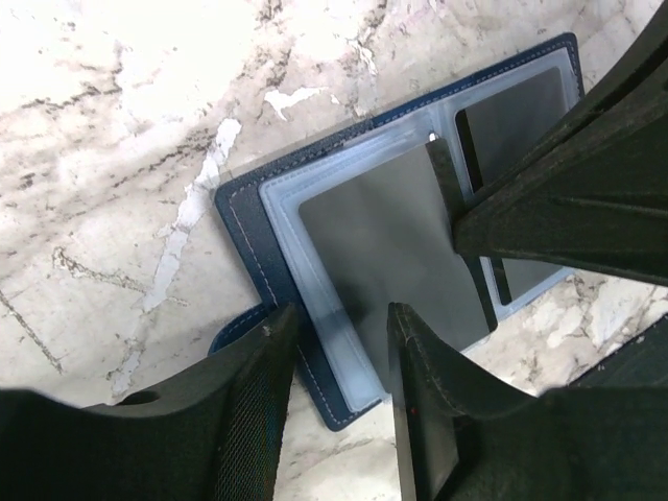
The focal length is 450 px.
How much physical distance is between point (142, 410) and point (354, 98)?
12.2 centimetres

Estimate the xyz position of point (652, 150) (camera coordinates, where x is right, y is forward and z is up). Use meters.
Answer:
(0.090, 0.121, 0.028)

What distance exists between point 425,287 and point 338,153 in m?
0.060

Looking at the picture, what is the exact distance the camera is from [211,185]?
0.141 meters

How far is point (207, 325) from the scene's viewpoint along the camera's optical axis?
0.149 meters

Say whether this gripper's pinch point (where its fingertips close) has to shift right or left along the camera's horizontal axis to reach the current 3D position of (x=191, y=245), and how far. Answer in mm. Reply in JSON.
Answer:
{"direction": "left", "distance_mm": 47}

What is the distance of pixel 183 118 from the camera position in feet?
0.442

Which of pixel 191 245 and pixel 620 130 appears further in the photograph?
pixel 191 245

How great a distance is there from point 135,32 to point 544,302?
19.8 centimetres

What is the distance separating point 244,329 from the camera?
15.4 centimetres

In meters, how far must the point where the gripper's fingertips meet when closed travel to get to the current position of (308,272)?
0.018

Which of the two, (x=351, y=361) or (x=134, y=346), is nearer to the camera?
(x=134, y=346)

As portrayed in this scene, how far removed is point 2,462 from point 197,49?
0.124 meters

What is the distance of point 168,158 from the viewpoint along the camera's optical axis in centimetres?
13.5

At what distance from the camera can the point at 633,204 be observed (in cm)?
12.8

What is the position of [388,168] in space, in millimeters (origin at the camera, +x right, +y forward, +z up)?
(19, 157, 28)

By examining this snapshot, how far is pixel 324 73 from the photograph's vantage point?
148mm

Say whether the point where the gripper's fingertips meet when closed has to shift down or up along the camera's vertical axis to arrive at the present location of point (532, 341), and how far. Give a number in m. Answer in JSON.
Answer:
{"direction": "down", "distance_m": 0.025}

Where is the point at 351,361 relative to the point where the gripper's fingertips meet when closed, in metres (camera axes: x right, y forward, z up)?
(0.004, 0.021, -0.022)

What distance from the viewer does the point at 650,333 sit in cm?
25.8

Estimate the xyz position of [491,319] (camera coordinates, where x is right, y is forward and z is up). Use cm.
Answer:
(6.7, 18.8, -2.9)

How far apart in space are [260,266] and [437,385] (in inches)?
3.31

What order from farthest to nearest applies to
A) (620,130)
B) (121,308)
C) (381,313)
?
(381,313) > (121,308) > (620,130)

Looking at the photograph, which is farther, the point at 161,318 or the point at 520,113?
the point at 520,113

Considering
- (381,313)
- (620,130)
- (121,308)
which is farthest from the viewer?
(381,313)

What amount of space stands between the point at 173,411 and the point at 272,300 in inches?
3.56

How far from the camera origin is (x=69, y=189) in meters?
0.127
